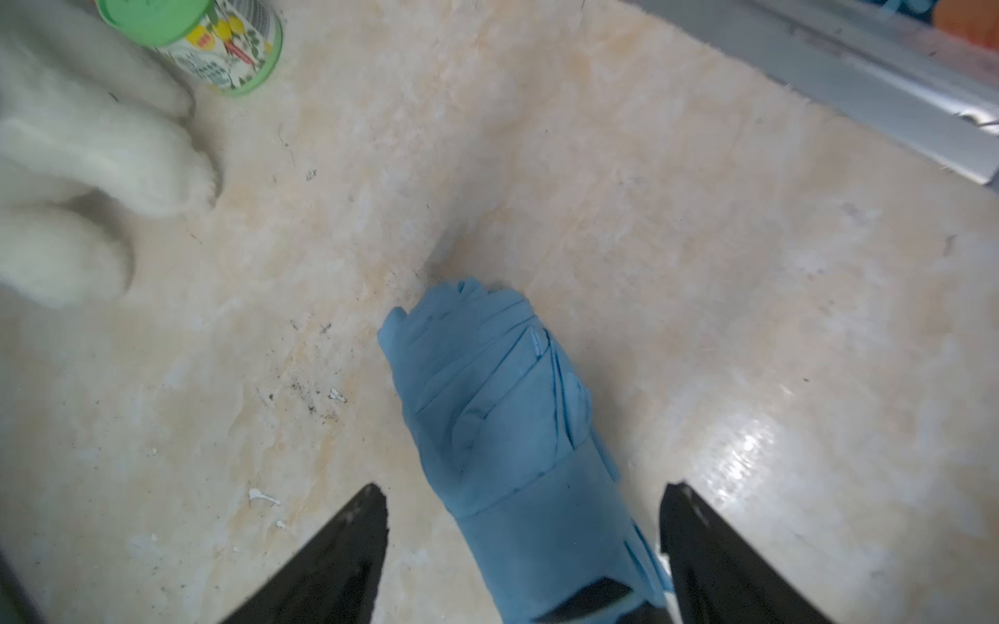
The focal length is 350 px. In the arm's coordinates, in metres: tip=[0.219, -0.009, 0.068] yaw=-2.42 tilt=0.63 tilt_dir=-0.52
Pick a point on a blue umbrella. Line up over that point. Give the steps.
Blue umbrella: at (514, 432)
Where the gripper would land: (525, 483)
Offset right in the picture: about -0.003 m
Offset up in the picture: about 0.015 m
Picture right, in the arm's axes = (cos(yaw), sin(yaw)) = (cos(-2.42), sin(-2.42)) = (-0.751, -0.661)
Picture up, in the arm's axes = (-sin(yaw), cos(yaw)) = (0.661, -0.751)
Move = offset right * picture right + offset up * picture up = -0.003 * (-0.751, -0.661) + 0.015 * (0.661, -0.751) = (0.012, -0.009) m
New position = tip + move = (0.219, -0.009) + (0.012, -0.009) = (0.231, -0.018) m
Length of the move = sqrt(0.012^2 + (-0.009)^2) = 0.015 m
Lined up before moving (within 0.02 m)? 0.015 < 0.02, so yes
